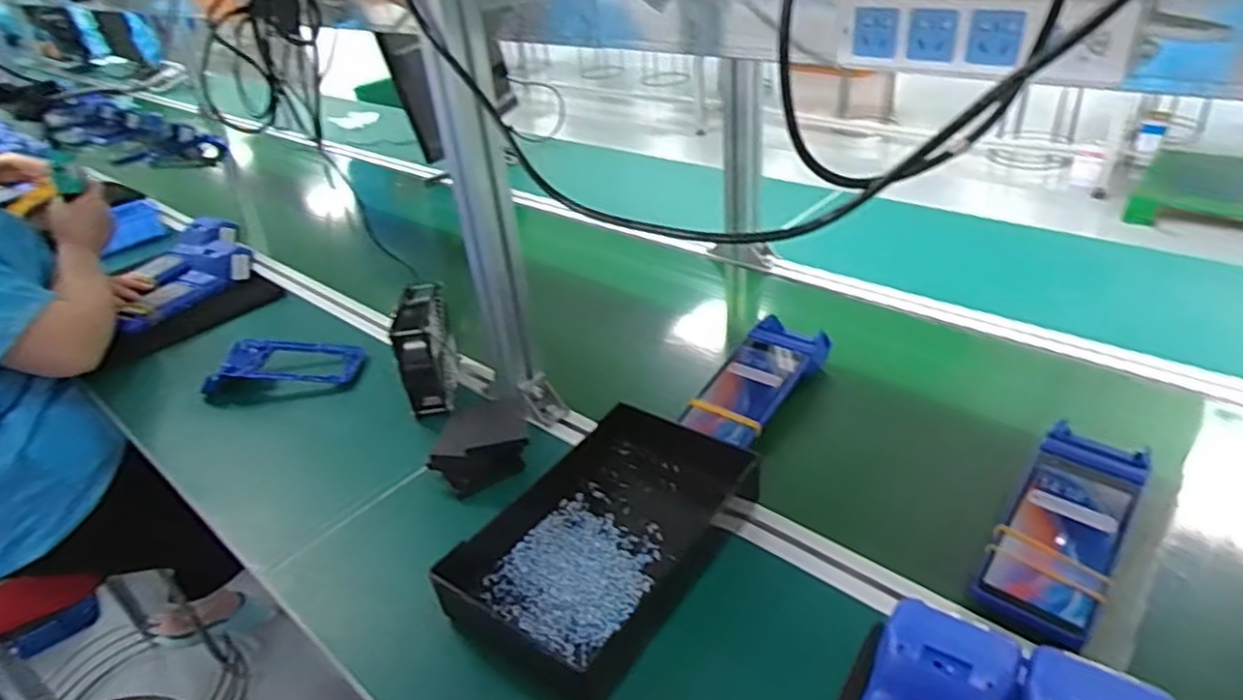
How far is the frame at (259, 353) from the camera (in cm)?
92.0
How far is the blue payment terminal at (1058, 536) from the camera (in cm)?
59.6
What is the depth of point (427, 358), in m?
0.820
